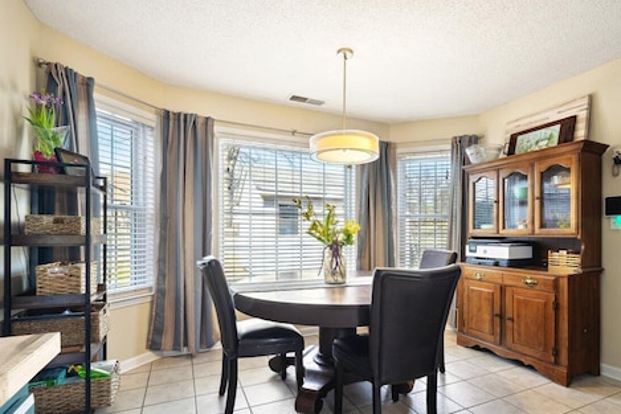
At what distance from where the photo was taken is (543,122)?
10.5 ft

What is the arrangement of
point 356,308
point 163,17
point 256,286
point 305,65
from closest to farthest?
point 356,308 < point 163,17 < point 305,65 < point 256,286

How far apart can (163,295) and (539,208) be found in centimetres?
345

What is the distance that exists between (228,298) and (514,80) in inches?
121

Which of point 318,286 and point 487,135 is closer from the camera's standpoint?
point 318,286

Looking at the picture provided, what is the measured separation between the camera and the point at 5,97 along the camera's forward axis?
6.98ft

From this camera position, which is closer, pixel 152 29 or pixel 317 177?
pixel 152 29

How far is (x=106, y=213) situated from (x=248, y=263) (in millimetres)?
1423

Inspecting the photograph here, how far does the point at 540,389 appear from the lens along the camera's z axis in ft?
7.68

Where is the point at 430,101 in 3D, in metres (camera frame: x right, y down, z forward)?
(1.30, -1.11, 3.66)

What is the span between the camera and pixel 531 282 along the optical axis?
2.65m

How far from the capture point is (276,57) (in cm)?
290

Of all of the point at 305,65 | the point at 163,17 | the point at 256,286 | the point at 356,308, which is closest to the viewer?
the point at 356,308

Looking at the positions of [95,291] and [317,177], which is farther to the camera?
[317,177]

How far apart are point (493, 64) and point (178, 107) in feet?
9.46

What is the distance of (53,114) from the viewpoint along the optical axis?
7.58ft

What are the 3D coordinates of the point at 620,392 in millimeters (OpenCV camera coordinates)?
(2273, 1358, 2245)

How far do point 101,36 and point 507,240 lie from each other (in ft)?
12.8

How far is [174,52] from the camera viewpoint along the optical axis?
9.47ft

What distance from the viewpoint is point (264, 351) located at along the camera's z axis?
2178 mm

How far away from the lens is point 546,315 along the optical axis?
2528 mm

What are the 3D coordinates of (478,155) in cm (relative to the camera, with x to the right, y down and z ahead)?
(177, -53, 351)

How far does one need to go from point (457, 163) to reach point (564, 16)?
1865 mm
